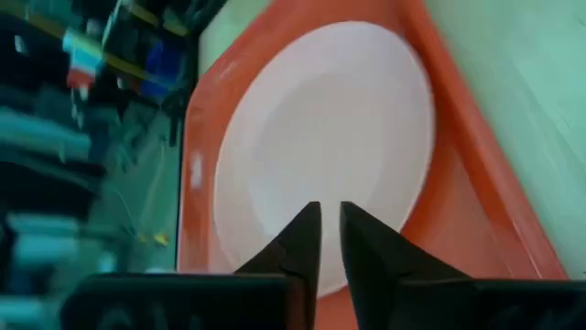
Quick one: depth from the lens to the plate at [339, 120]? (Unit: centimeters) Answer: 25.6 centimeters.
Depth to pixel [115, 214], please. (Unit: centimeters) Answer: 324.3 centimeters.
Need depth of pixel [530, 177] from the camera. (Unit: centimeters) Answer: 16.0 centimeters.
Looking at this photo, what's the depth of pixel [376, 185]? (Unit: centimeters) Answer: 21.7 centimeters.
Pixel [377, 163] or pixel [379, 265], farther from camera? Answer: Pixel [377, 163].
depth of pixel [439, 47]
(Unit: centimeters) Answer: 19.7 centimeters.
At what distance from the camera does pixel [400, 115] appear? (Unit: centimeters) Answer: 21.0 centimeters.
